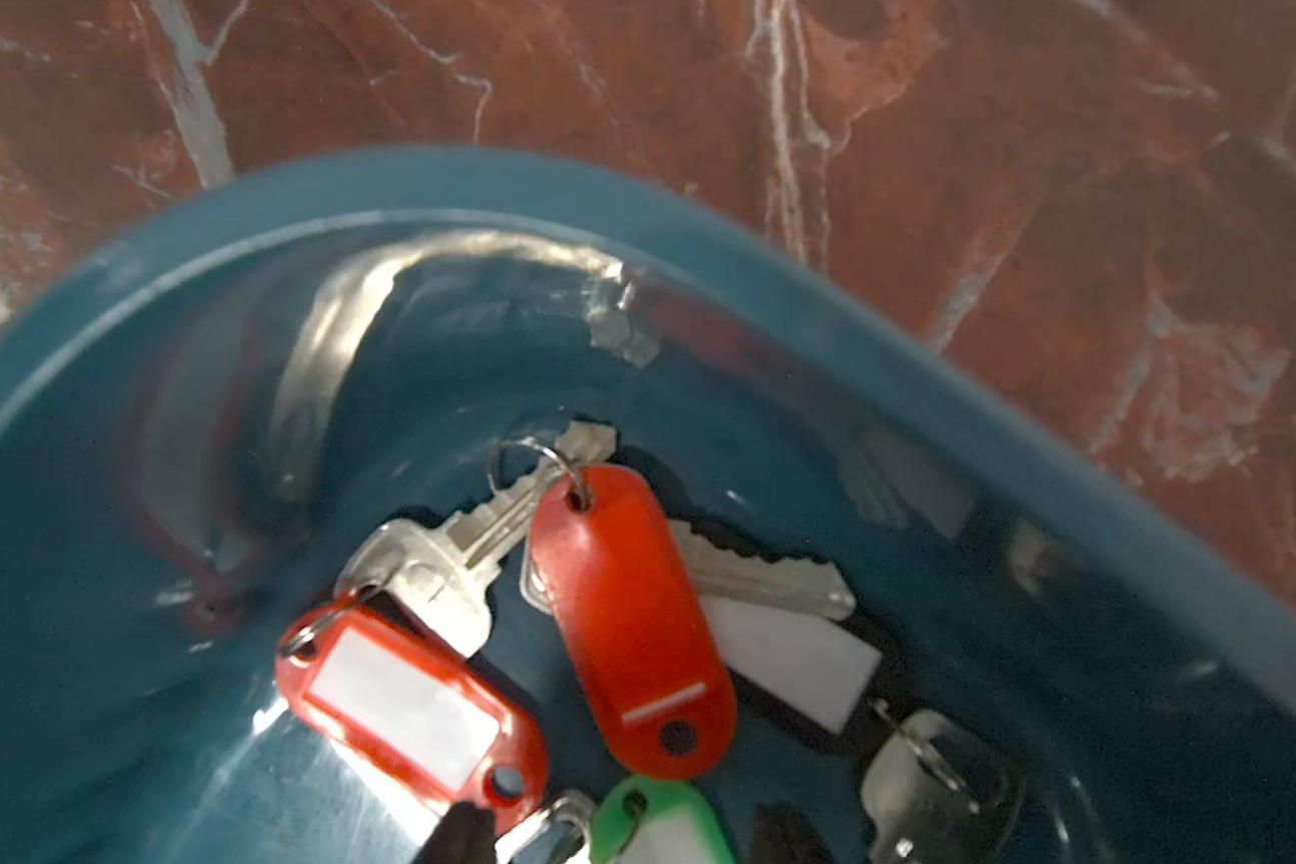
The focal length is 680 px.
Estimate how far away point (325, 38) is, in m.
0.119
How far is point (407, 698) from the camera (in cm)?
11.1
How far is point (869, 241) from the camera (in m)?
0.114
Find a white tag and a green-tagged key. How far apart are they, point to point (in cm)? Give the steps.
White tag: pixel (370, 683), depth ~ 11.0 cm
Green-tagged key: pixel (657, 847), depth ~ 11.0 cm
Offset across the image ~ 5.3 cm
Depth offset = 11.0 - 11.0 = 0.0 cm
Total distance = sqrt(offset across the image**2 + depth offset**2) = sqrt(5.3**2 + 0.0**2) = 5.3 cm
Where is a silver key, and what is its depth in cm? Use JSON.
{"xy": [938, 797], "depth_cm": 10.8}
